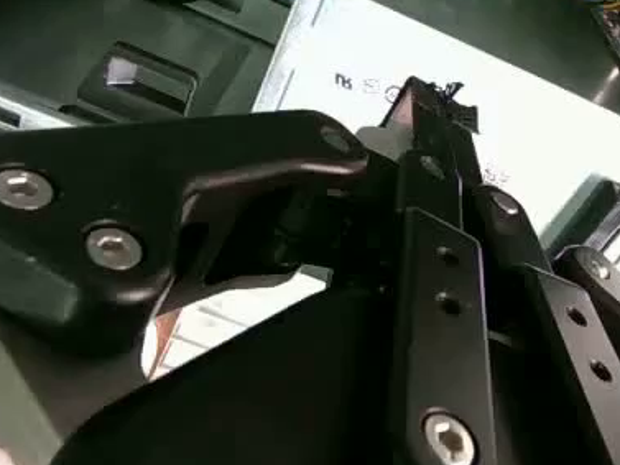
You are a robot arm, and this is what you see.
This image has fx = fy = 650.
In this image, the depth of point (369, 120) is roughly 21.7 cm.
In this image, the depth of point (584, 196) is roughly 22.0 cm.
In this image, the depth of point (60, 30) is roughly 28.4 cm.
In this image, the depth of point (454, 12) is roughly 21.3 cm.
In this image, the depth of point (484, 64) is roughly 19.7 cm.
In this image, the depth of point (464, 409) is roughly 6.9 cm.
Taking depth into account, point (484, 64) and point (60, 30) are 18.6 cm apart.
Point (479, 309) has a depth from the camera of 8.4 cm.
